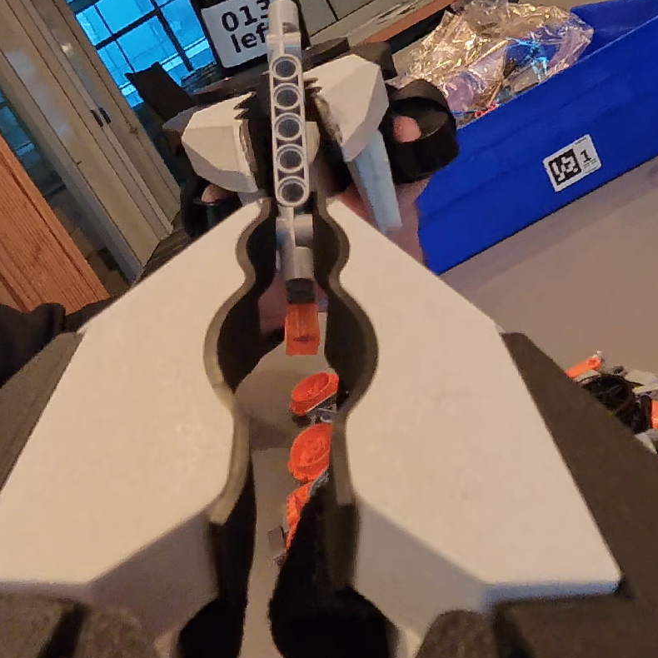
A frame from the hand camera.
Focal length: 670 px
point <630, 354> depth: 0.361 meters
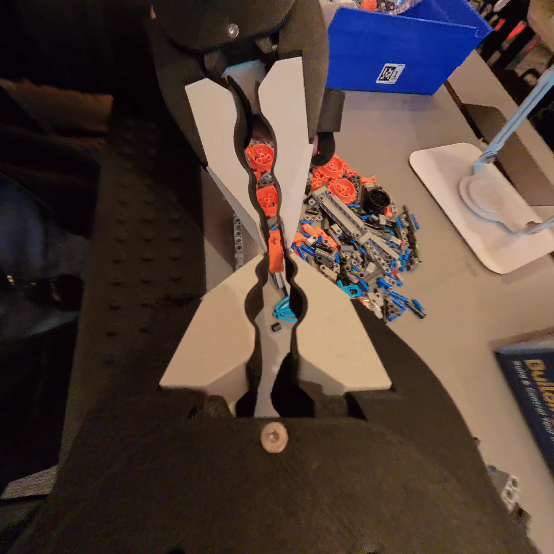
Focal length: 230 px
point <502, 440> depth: 0.233 meters
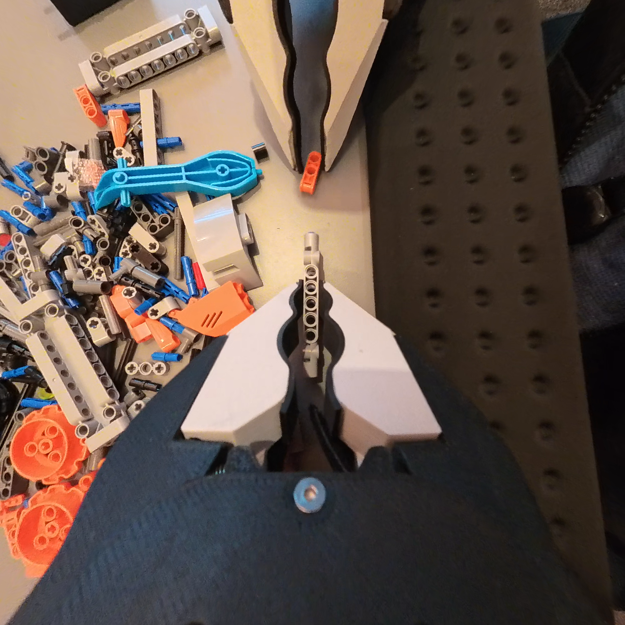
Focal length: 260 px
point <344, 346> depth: 0.090 meters
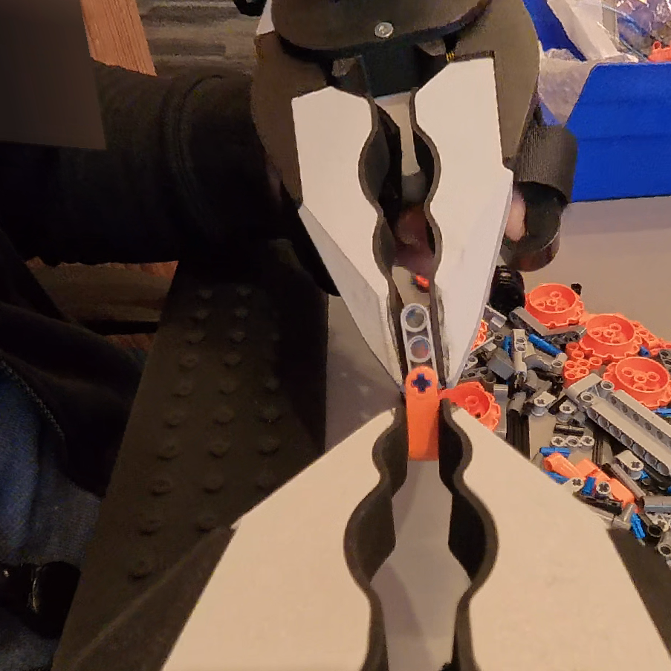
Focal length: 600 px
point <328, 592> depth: 0.077 meters
